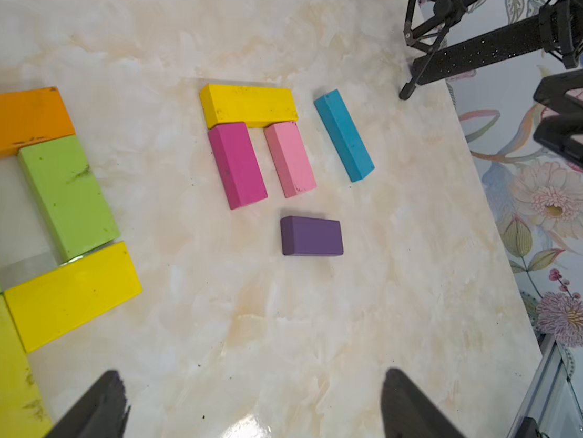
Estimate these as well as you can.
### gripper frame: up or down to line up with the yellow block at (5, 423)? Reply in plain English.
To aim directly at the yellow block at (5, 423), the end effector must shift, in its own frame, down.

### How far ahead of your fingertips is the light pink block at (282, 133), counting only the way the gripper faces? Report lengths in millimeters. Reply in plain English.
For the fingertips to be even with the light pink block at (282, 133), the arm must advance 230 mm.

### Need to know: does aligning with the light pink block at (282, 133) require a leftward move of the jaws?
no

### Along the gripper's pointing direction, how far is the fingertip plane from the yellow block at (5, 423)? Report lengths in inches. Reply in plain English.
For the fingertips to be even with the yellow block at (5, 423), the arm must advance 1.2 in.

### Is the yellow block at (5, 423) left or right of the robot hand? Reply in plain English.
In the photo, the yellow block at (5, 423) is found to the left of the gripper.

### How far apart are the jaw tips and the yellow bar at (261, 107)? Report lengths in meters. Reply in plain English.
The Euclidean distance from the gripper fingertips to the yellow bar at (261, 107) is 0.231 m.

